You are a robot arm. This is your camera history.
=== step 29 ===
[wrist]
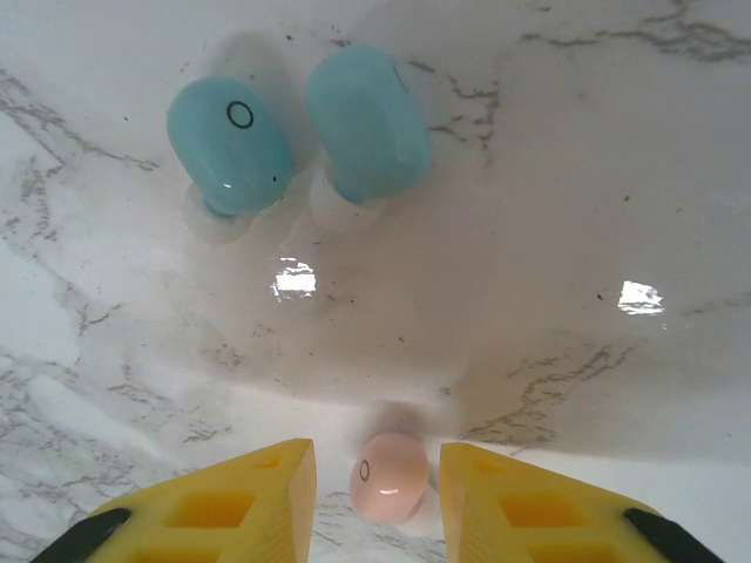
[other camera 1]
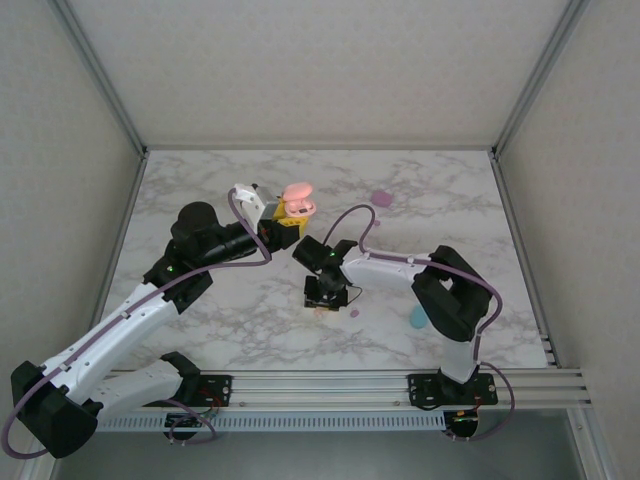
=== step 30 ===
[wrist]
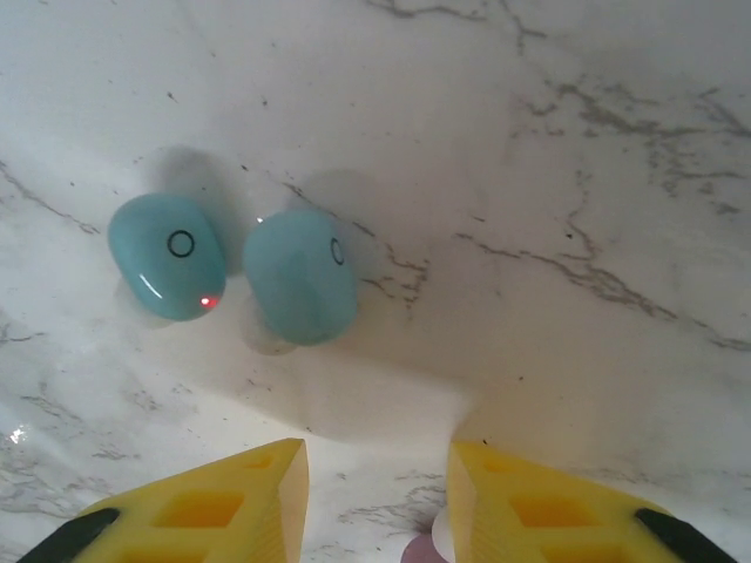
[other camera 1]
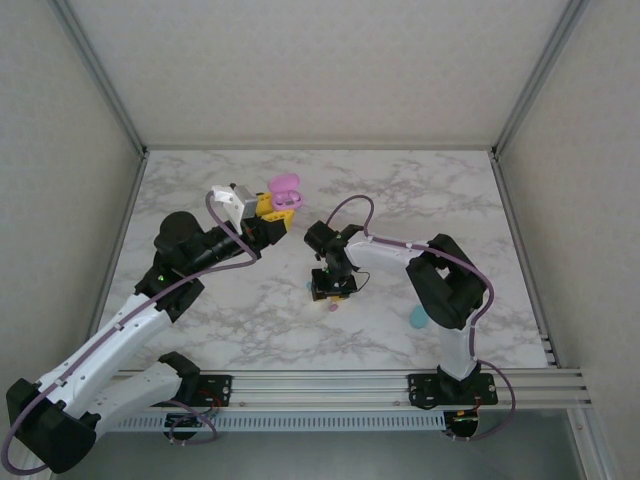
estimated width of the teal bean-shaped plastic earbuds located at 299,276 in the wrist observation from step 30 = 0.5 in
